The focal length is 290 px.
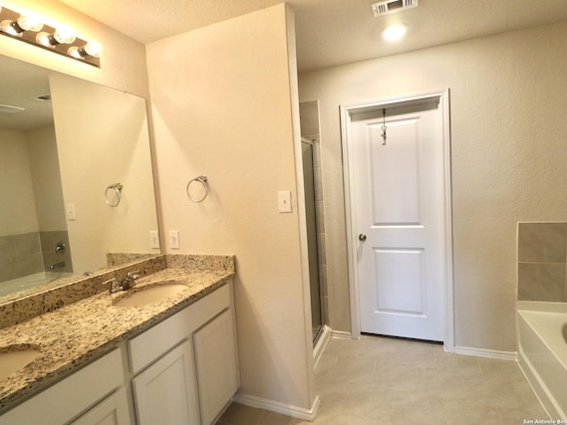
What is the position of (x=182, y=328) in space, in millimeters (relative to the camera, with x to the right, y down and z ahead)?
(-479, 557, 1401)

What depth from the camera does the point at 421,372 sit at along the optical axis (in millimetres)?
2050

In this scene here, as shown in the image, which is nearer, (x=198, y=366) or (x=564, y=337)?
(x=198, y=366)

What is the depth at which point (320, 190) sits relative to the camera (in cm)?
251

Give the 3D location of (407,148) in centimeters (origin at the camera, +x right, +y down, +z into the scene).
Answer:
(100, -51, 231)

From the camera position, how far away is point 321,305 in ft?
8.55

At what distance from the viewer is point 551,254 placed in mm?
1946

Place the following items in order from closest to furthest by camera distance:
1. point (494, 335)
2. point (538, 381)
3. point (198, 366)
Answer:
point (198, 366), point (538, 381), point (494, 335)

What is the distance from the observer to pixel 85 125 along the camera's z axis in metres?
1.66

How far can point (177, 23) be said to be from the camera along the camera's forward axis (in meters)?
1.67

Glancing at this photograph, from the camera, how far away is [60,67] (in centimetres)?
149

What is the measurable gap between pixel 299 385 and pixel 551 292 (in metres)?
1.84

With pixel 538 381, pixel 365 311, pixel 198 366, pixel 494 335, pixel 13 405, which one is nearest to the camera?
pixel 13 405

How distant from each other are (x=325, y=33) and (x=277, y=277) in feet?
5.16

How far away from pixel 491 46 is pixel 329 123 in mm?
1217

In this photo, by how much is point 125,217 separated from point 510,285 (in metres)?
2.69

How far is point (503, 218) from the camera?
2032 millimetres

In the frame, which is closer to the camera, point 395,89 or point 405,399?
point 405,399

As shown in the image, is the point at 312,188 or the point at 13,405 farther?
the point at 312,188

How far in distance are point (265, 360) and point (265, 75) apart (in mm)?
1675

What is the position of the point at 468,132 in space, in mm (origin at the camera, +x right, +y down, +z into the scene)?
(1335, -574, 2059)

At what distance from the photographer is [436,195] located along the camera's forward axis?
2252mm

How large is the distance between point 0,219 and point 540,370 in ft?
9.87
